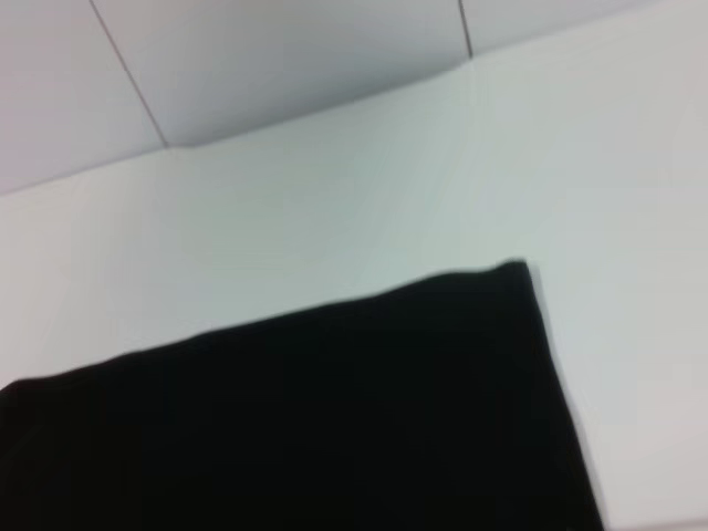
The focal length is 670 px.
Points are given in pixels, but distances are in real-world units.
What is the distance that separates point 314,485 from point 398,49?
1.692ft

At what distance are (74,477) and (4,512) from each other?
47mm

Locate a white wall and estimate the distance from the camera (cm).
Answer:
(276, 66), 75.8 cm

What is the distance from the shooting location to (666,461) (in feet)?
1.025

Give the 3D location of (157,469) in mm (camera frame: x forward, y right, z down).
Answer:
(410, -124, 123)

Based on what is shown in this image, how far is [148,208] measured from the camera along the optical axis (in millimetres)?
742

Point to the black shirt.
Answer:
(332, 420)

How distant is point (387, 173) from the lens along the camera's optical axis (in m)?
0.624

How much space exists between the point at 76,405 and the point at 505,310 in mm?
313

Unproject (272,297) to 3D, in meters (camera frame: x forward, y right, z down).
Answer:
(0.524, -0.069, 0.024)

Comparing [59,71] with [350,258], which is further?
[59,71]

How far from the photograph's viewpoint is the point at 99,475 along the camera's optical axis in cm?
42.3

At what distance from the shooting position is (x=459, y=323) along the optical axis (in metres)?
0.426

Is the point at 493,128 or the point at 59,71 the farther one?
the point at 59,71

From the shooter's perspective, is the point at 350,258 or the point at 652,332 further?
the point at 350,258

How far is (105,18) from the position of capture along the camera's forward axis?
74.0 cm

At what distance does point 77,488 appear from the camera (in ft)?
1.375

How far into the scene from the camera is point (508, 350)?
0.395 meters

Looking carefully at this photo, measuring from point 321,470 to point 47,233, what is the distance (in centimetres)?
55.4
